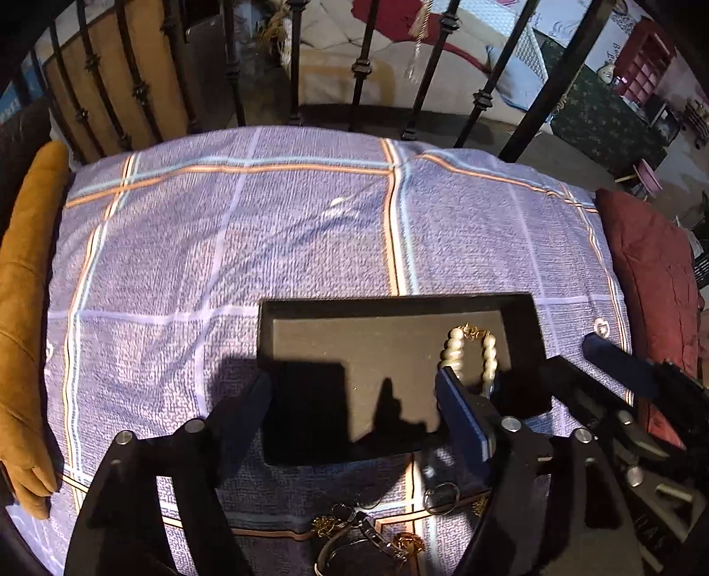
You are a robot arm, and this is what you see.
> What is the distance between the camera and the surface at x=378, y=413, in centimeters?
17.7 cm.
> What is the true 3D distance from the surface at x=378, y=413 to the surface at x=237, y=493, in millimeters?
117 mm.
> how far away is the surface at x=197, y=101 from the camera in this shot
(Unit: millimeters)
381 mm.
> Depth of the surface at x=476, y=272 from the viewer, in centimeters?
23.0 cm.
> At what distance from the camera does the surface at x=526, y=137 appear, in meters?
0.403 m.
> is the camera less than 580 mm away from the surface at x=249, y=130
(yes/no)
Yes.
